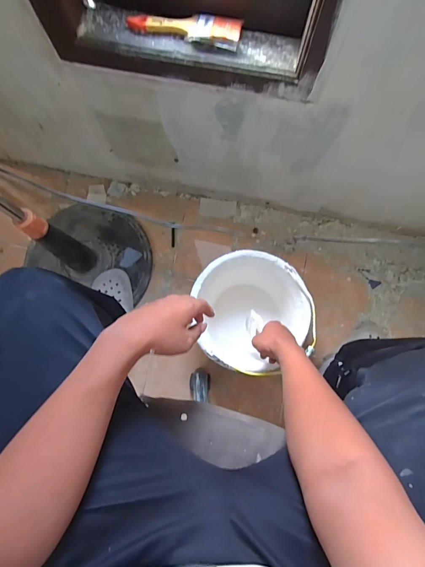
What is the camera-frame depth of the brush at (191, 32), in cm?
54.9
